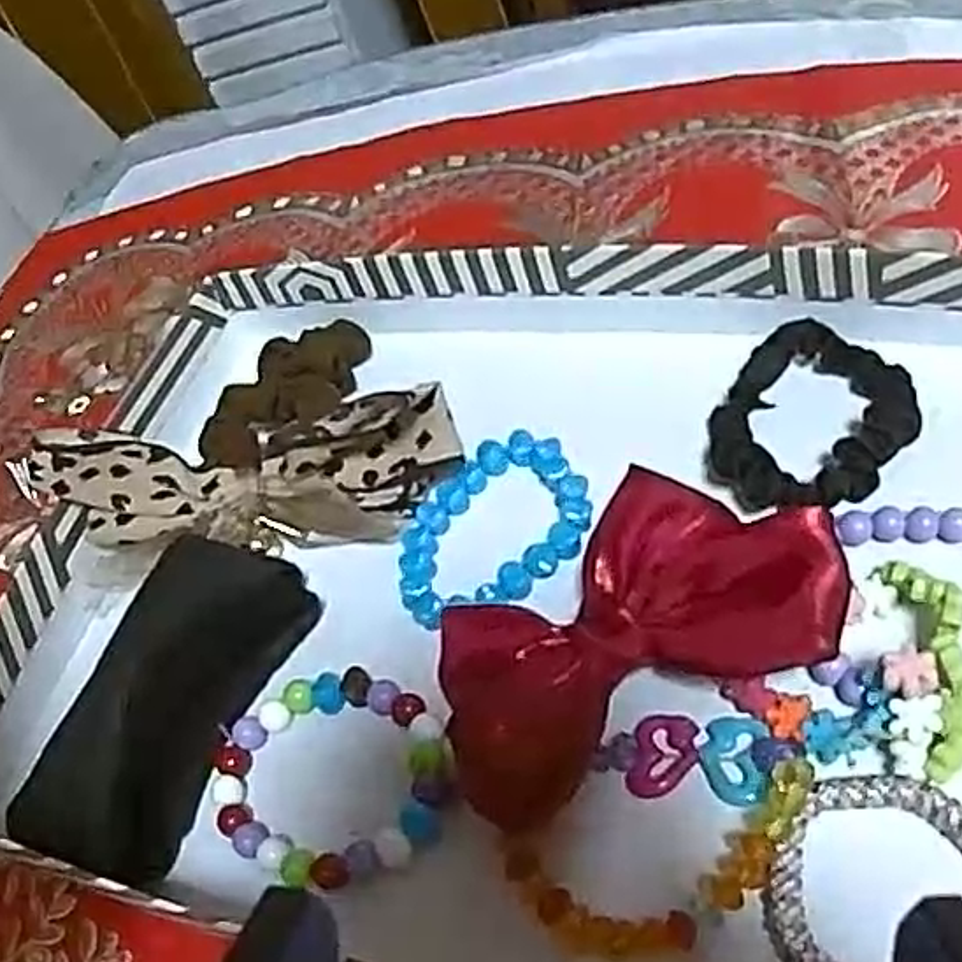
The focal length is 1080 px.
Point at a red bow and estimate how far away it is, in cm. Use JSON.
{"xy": [697, 592], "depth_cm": 26.2}
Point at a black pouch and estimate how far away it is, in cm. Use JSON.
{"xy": [218, 615], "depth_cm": 29.6}
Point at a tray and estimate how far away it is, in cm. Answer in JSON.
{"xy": [610, 353], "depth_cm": 34.6}
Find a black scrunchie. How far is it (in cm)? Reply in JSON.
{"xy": [892, 425], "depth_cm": 29.5}
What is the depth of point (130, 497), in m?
0.324
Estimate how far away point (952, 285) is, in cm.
29.6
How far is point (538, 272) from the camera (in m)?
0.340
